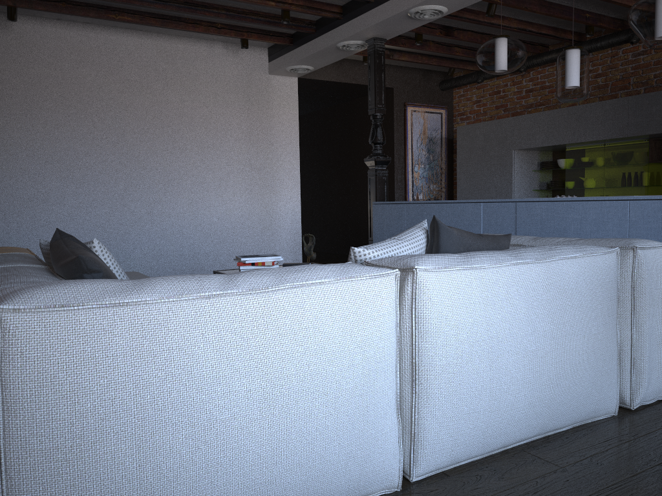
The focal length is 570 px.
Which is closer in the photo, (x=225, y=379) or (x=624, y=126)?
(x=225, y=379)

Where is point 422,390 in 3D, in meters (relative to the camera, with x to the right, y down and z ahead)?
(0.27, 0.41, 1.69)

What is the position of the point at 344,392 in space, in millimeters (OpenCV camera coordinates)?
(36, 369, 1504)

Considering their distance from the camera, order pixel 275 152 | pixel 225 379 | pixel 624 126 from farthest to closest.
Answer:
pixel 275 152 → pixel 624 126 → pixel 225 379

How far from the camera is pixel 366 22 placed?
520 centimetres

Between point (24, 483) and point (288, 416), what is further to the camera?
point (288, 416)

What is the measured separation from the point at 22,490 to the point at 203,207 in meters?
5.66

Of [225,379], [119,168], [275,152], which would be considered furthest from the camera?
[275,152]

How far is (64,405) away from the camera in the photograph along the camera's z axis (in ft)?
3.82

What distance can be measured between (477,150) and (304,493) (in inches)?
251

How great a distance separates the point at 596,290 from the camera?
208 centimetres

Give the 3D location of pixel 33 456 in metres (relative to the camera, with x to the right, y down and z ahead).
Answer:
(-0.60, 0.41, 1.15)

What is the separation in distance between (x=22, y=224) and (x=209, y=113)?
232 centimetres

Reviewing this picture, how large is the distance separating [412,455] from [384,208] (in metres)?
3.59

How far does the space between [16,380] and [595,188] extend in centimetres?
627

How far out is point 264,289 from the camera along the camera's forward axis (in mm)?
1428

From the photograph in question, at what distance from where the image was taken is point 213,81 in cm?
662

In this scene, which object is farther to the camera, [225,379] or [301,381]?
[301,381]

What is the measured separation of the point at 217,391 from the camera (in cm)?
132

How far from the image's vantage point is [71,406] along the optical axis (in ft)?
3.84

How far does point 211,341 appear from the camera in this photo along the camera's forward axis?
52.3 inches

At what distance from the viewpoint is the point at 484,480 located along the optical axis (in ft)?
5.63

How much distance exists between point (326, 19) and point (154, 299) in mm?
5110
